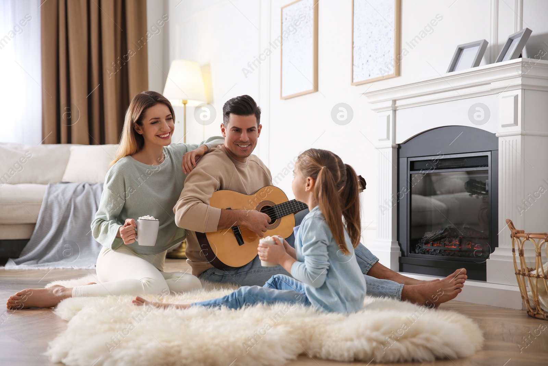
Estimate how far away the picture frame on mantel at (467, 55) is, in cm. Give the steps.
Endpoints: (447, 72), (488, 42)
Physical span ≈ 23.2 cm
Span in pixels = √((488 − 447)² + (72 − 42)²) = 51 px
Focal length ≈ 470 px
Depth = focal length × physical span ÷ span in pixels = 470 × 23.2 ÷ 51 = 213.8 cm
